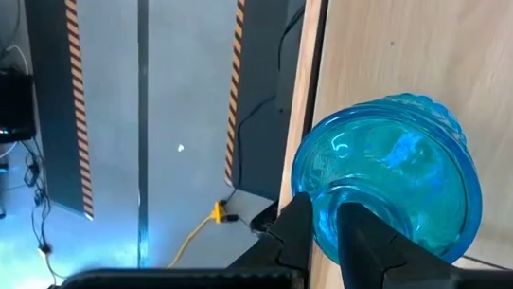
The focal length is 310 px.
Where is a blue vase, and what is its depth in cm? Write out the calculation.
Pixel: (384, 158)
Edge pixels: (291, 178), (477, 178)
Size in the image = 477 - 291 = 186 px
True size: about 6.4 cm
Distance = focal length * true size / size in the image = 310 * 6.4 / 186 = 10.7 cm
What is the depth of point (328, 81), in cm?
20.3
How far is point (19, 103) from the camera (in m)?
2.104
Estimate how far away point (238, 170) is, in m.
1.454
